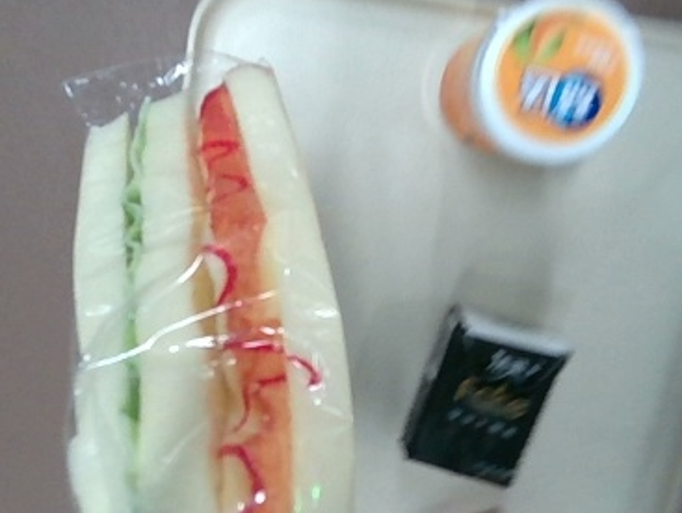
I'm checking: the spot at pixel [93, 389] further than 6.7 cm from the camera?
Yes
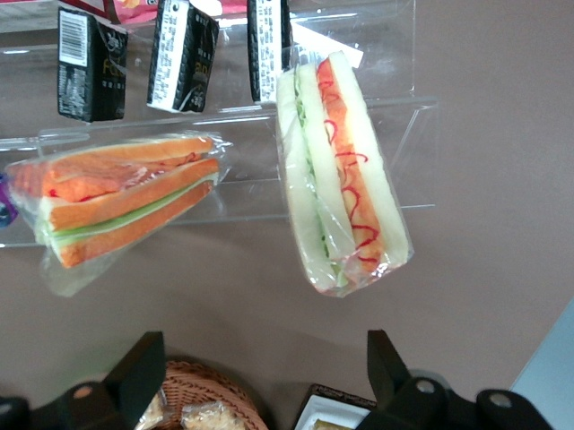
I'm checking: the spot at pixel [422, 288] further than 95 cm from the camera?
No
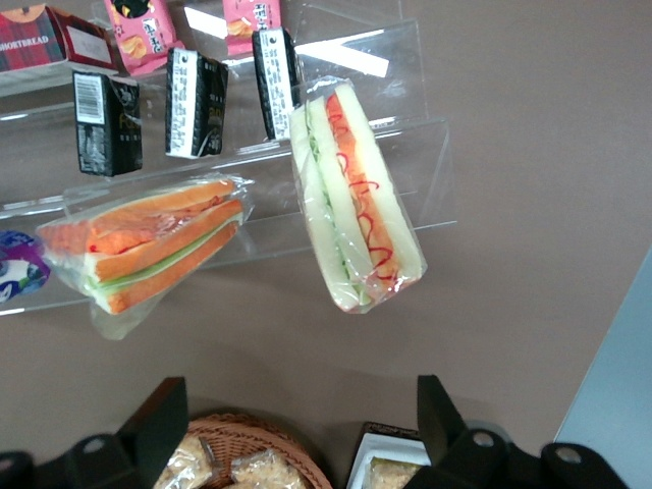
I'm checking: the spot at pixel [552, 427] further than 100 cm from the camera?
No
